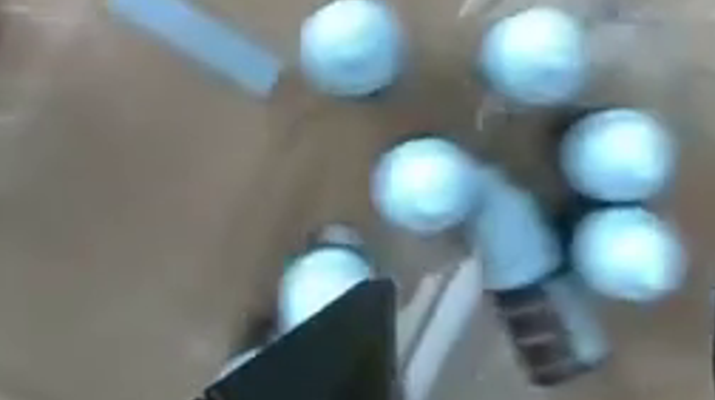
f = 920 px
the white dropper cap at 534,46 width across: 0.024 m
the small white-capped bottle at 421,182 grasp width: 0.019 m
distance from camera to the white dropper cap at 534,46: 0.197 m
